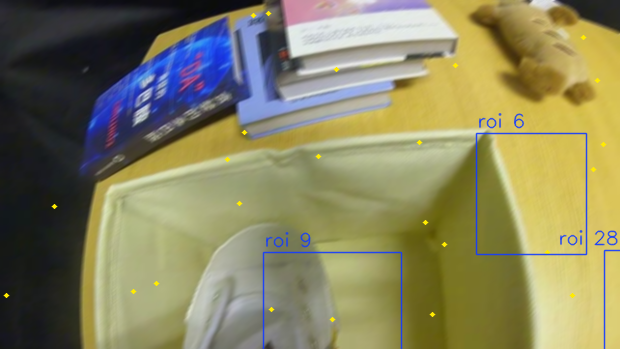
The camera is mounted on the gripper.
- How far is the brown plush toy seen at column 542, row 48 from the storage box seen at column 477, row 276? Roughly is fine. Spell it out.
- thirteen inches
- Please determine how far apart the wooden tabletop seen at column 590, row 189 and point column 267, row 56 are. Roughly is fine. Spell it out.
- sixteen inches
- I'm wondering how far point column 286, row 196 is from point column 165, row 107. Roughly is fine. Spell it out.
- nine inches
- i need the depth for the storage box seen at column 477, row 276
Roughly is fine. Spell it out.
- six inches
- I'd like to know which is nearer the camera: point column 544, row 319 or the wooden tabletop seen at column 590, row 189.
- point column 544, row 319
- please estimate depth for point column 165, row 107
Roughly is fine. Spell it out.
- thirteen inches
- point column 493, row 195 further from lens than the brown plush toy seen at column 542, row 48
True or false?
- false
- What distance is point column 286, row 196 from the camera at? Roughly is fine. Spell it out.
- seven inches
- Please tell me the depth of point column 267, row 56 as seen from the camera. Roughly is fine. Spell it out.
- fourteen inches
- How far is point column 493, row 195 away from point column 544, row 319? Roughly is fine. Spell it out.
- eight inches
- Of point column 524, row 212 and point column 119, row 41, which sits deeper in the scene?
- point column 119, row 41
